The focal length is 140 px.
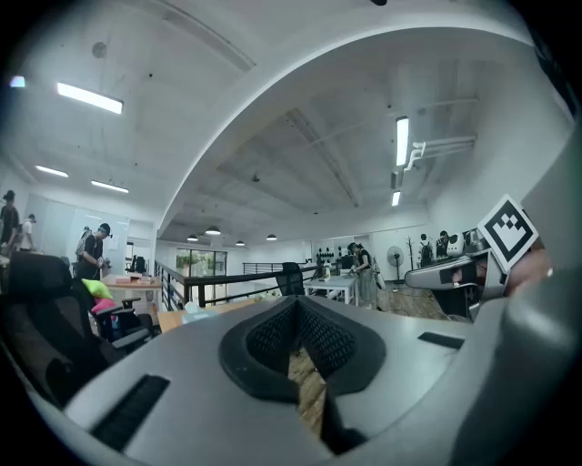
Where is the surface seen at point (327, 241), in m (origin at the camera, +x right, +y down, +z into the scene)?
(1.934, 0.575, 7.224)

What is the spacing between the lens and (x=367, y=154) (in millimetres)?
2772

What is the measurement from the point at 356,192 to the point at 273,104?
453.3cm

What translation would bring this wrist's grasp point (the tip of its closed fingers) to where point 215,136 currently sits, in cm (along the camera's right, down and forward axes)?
(-66.5, -87.7, 85.2)

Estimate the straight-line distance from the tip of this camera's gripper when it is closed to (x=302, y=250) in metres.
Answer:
7.140

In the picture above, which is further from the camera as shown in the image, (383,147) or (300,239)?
(300,239)

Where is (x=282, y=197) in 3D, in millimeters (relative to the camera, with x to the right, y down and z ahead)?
(-370, -1328, 5263)

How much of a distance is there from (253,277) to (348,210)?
565.3 centimetres

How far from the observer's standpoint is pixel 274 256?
7728 mm

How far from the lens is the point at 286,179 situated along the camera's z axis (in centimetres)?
407.6

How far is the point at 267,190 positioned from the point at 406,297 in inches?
212.08

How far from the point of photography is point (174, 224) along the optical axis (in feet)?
18.970

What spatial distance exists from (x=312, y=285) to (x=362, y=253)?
116.9 cm

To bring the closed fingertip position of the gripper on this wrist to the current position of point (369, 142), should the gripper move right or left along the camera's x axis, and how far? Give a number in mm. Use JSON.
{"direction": "right", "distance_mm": 1645}

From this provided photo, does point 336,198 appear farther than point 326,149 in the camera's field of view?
Yes

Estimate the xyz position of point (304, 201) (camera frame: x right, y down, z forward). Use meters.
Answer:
(0.520, -1.242, 5.698)

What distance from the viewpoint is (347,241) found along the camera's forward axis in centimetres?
666.9

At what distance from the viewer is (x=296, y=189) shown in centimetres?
471.0

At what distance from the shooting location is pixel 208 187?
4.193 m

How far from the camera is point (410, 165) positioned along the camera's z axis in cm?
212.3

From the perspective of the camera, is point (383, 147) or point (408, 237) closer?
point (383, 147)

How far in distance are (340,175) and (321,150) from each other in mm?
1126

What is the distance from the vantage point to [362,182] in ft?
13.231

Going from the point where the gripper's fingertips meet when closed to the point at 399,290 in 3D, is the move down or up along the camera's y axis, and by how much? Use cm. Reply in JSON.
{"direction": "down", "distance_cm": 181.9}

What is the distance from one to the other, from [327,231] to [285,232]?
2418 mm

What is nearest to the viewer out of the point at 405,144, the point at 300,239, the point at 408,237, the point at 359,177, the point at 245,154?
the point at 405,144

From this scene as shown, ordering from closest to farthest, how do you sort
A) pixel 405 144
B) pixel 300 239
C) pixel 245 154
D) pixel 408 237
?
pixel 405 144, pixel 245 154, pixel 408 237, pixel 300 239
